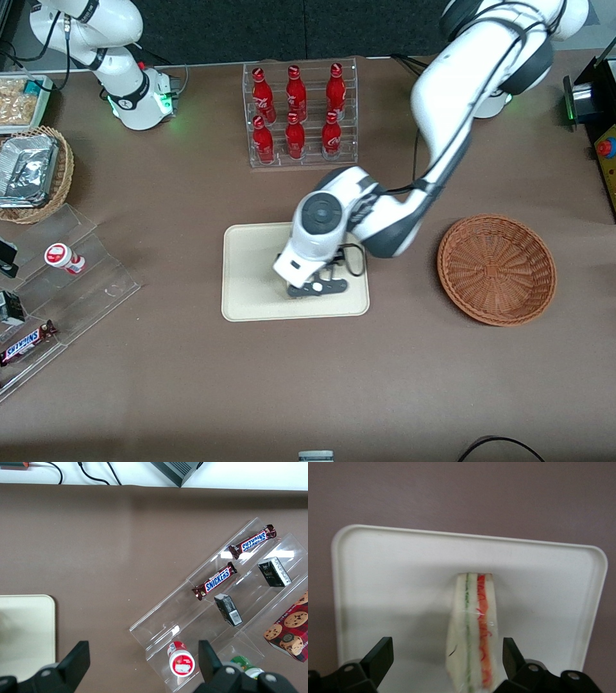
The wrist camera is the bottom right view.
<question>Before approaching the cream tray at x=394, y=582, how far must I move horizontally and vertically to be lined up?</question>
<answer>3.2 inches to the left, 1.2 inches up.</answer>
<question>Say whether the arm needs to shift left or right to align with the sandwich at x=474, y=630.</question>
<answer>Right.</answer>
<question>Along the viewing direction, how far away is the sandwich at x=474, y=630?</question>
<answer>8.5 inches.</answer>
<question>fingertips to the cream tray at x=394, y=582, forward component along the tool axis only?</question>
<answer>4.0 inches.</answer>
